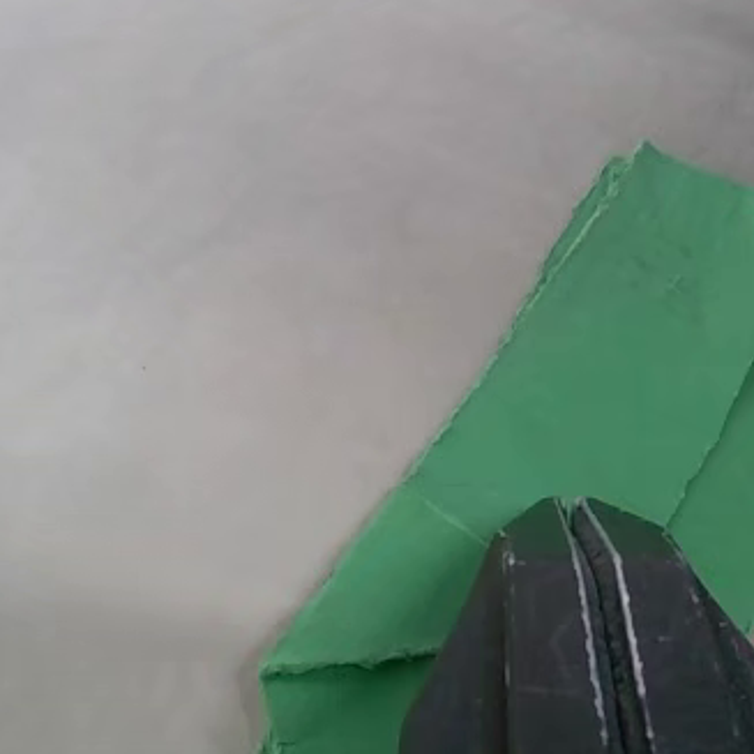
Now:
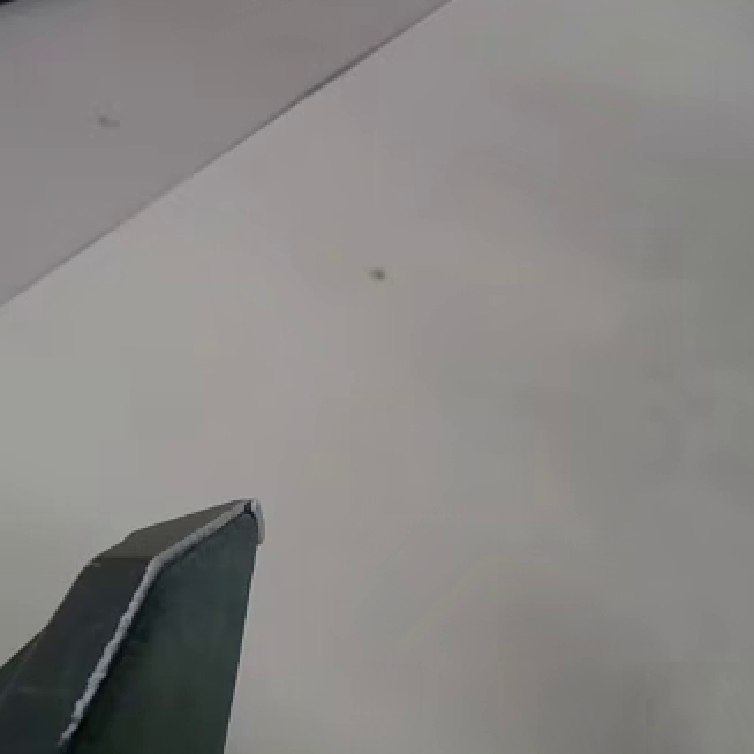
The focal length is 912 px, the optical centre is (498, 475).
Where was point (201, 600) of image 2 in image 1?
on the gripper
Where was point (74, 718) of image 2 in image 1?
on the gripper
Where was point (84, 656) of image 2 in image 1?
on the gripper
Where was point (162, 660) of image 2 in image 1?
on the gripper
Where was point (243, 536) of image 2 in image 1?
on the gripper
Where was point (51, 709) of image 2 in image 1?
on the gripper
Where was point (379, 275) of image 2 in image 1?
out of view
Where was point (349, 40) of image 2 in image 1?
out of view
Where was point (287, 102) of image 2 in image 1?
out of view
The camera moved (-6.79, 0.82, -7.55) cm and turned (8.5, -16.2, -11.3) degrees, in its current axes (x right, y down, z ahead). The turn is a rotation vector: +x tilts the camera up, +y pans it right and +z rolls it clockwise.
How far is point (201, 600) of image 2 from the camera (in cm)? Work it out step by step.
Match in image 1: it moves with the camera, so can't triangulate
Depth by eye ~ 8.2 cm
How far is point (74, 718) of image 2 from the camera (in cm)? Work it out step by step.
Match in image 1: it moves with the camera, so can't triangulate
Depth by eye ~ 6.0 cm
